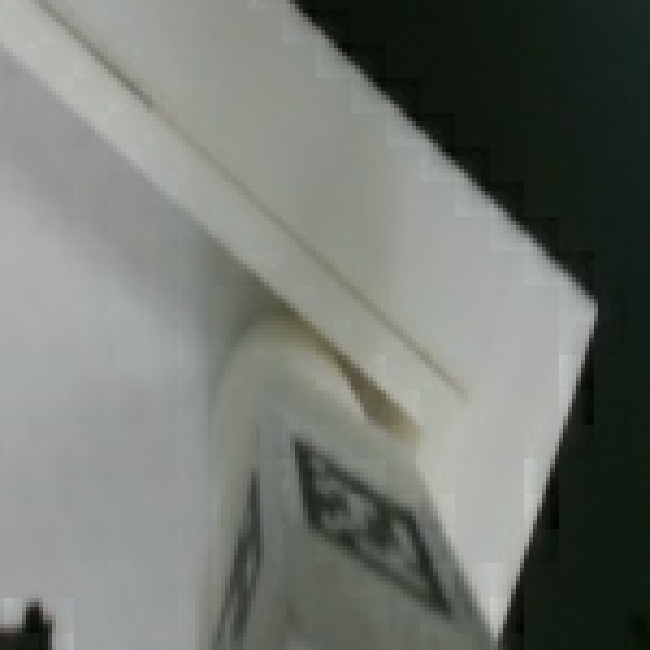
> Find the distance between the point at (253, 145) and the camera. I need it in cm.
Around 12.6 cm.
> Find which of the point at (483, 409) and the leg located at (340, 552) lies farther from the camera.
The point at (483, 409).
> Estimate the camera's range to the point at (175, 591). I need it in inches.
Around 6.3 in.
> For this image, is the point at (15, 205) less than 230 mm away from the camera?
Yes.
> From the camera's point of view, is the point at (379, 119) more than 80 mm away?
Yes.
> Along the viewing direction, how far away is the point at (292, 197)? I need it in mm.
Around 129 mm.
